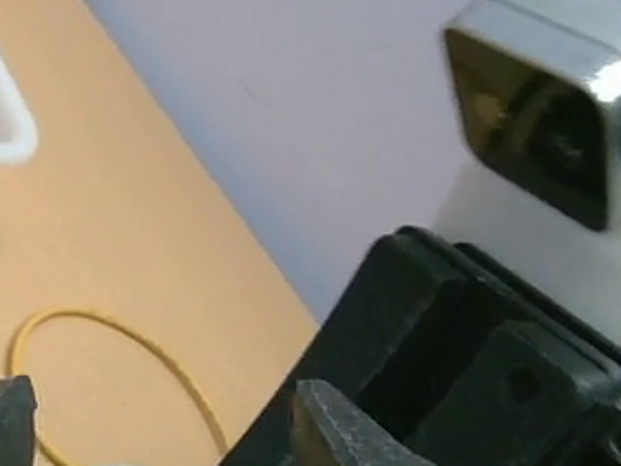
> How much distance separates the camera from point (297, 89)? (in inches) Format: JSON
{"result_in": 33.9}
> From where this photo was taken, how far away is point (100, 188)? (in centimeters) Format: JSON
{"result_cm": 68.5}
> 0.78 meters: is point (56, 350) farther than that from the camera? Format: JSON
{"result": false}
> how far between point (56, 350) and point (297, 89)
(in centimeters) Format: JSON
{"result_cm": 42.8}
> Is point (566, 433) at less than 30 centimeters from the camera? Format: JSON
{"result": true}
